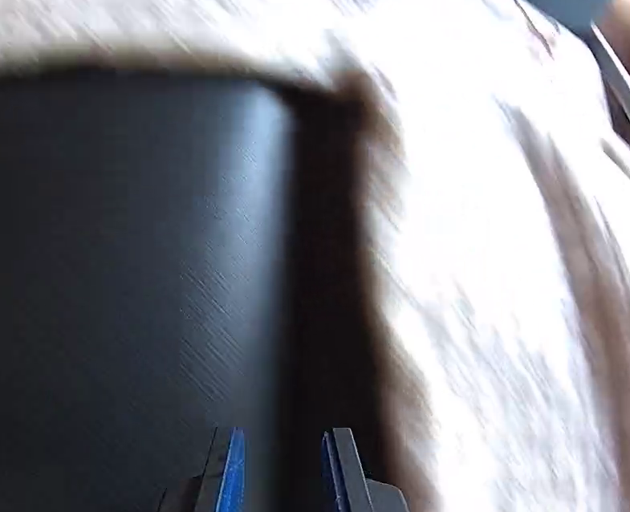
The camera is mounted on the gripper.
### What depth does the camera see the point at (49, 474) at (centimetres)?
I'd estimate 11.6cm.

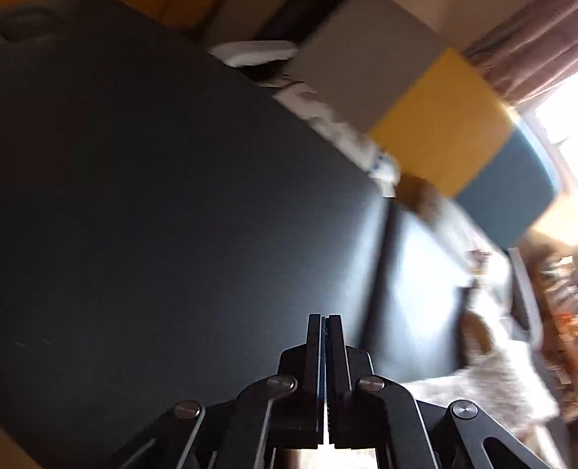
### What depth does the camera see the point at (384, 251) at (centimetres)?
I'd estimate 37.6cm.

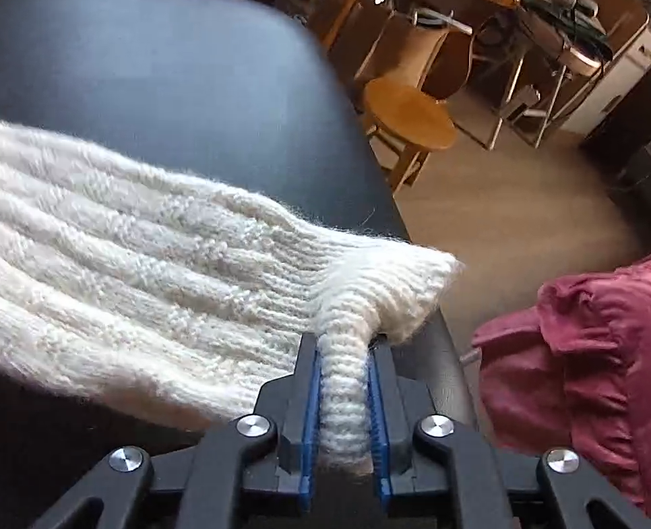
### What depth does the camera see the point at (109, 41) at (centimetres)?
I'd estimate 29.5cm.

